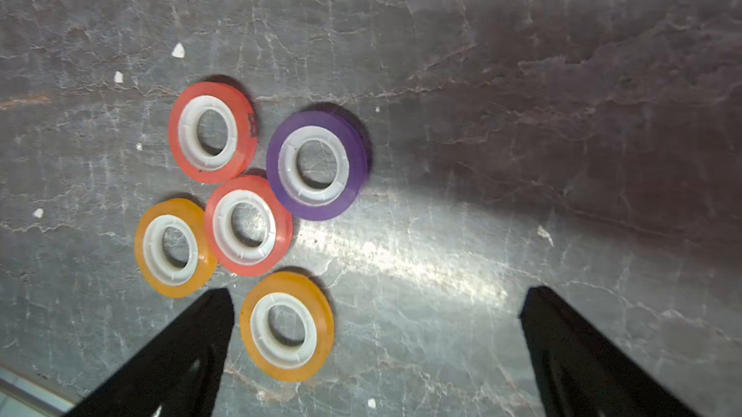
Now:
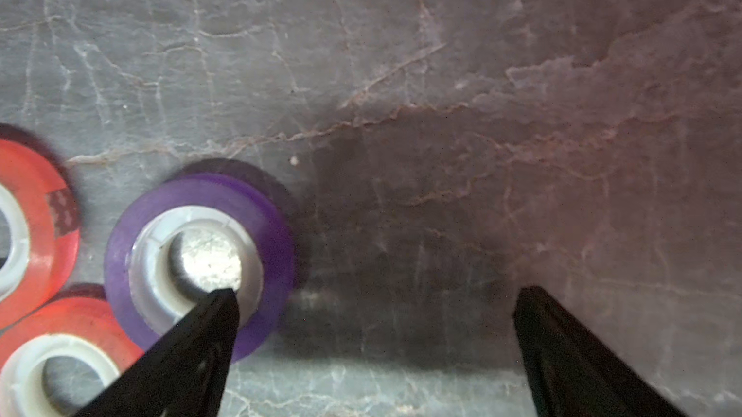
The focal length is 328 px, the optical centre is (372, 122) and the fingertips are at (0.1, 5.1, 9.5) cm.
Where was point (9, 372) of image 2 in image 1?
[219, 208]
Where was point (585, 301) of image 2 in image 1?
[563, 225]
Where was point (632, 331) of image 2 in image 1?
[599, 252]
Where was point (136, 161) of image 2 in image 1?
[290, 102]
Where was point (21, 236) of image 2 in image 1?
[232, 136]
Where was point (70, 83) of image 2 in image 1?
[261, 55]
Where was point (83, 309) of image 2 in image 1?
[257, 180]
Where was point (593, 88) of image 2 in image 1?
[580, 78]
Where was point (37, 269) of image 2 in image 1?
[238, 154]
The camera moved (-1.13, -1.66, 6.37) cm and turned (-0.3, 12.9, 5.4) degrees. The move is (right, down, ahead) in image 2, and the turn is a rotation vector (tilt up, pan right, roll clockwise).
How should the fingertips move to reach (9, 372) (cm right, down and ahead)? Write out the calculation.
In image 1: (219, 208)
Lens distortion: small
Without the rotation = (219, 208) rotated by (0.3, -12.9, -5.4) degrees = (128, 238)
Shift in y = 238 - 372 = -134 px
Pixels from centre = 238 - 122 = 116 px
Depth = (focal length * move down - pixels from centre * move ahead) / shift = (328 * (-1.66) - 116 * 6.37) / (-134) = (-544.48 - 738.92) / (-134) = -1283.4 / (-134) = 9.6 cm
Right of the camera ≈ -10.7 cm
Down from the camera ≈ 6.8 cm
From the fingertips = (right, down, depth) - fingertips = (-10.7, 6.8, 9.6) - (0.1, 5.1, 9.5) = (-10.8, 1.7, 0.1) cm
Between the fingers? no
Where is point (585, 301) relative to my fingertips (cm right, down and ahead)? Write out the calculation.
In image 1: (563, 225)
Lens distortion: small
Without the rotation = (563, 225) rotated by (0.3, -12.9, -5.4) degrees = (482, 200)
Shift in x = 482 - 585 = -103 px
Pixels from centre = 482 - 372 = 110 px
Depth = (focal length * move right - pixels from centre * move ahead) / shift = (328 * (-1.13) - 110 * 6.37) / (-103) = (-370.64 - 700.7) / (-103) = -1071.34 / (-103) = 10.4 cm
Right of the camera ≈ 6.8 cm
Down from the camera ≈ 5.3 cm
From the fingertips = (right, down, depth) - fingertips = (6.8, 5.3, 10.4) - (0.1, 5.1, 9.5) = (6.7, 0.2, 0.9) cm
Between the fingers? no
